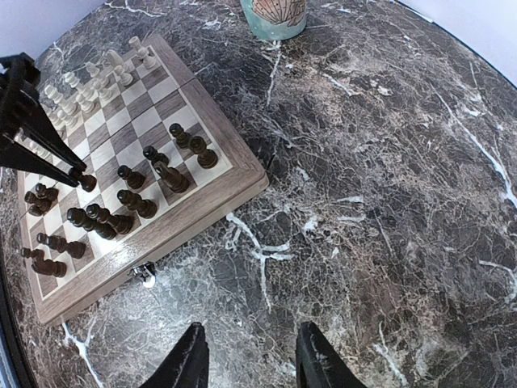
> How much reach is still needed along the approach axis to get level with the metal latch?
That'd be 4.7 inches.
> how much left or right till im lined up with the board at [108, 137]
Close to 6.3 inches to the left.
> How far from the camera would you say the dark pawn at [207, 158] is?
Around 8.9 inches.
> Is the dark pawn at [207, 158] on the gripper's right or left side?
Pretty sure it's left.
> gripper to the metal latch: go left or go right?
That's left.
> From the gripper's perspective, how far above or below its aim is the dark pawn at [207, 158]?
Target offset 0.7 inches up.
